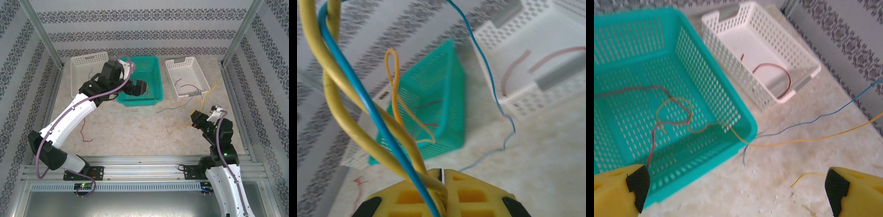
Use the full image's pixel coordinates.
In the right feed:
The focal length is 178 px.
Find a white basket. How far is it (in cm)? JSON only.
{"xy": [729, 50], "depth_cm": 42.2}
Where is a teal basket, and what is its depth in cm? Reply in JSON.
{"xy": [707, 67], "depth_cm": 37.9}
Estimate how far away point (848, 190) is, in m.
0.077
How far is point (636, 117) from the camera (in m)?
0.374
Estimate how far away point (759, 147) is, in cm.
42.9
